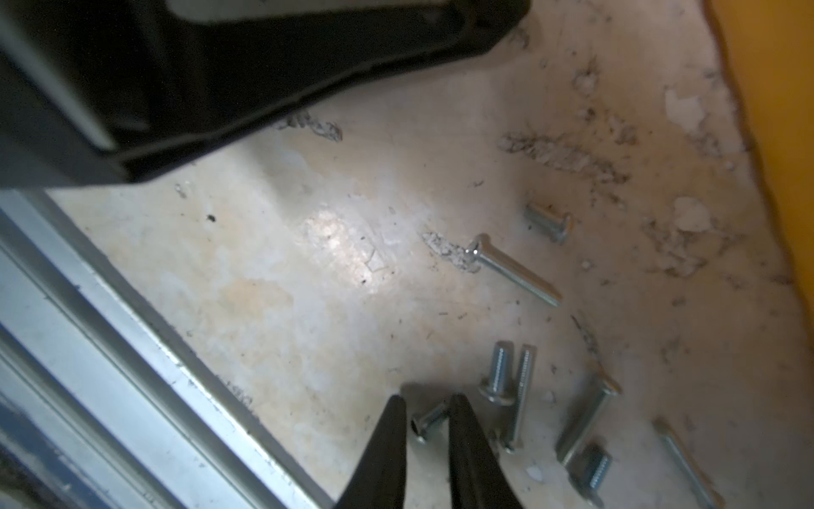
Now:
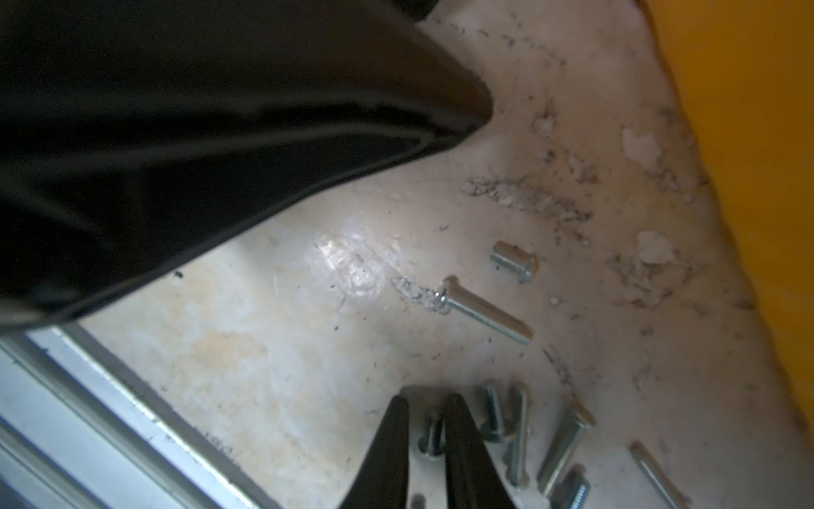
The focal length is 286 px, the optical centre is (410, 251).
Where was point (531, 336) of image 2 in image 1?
[560, 300]
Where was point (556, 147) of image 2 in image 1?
[597, 106]
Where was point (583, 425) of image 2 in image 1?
[610, 393]
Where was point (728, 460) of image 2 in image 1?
[754, 442]
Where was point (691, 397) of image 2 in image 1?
[720, 373]
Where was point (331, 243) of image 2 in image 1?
[364, 194]
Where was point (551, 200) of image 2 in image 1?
[589, 160]
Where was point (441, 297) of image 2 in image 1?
[472, 253]
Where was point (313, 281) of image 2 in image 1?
[343, 232]
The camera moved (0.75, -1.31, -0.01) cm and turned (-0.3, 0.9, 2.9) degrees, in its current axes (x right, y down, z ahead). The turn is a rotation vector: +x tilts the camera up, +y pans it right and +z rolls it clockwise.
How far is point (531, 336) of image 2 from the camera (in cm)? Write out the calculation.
Same point in image 1: (560, 300)
Lens distortion: small
Corrected for the turn = (560, 300) rotated by (0.3, -0.9, -2.9) degrees = (556, 291)
Parallax in y = 291 - 336 = -45 px
Pixels from centre = 291 - 251 = 40 px
Depth = (focal length * move down - pixels from centre * move ahead) / parallax = (286 * (-1.31) - 40 * (-0.01)) / (-45) = (-374.66 - (-0.4)) / (-45) = -374.26 / (-45) = 8.3 cm
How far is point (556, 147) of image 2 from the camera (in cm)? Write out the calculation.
Same point in image 1: (597, 106)
Lens distortion: small, but non-square pixels can throw off triangulation
Depth by eye: about 7.8 cm
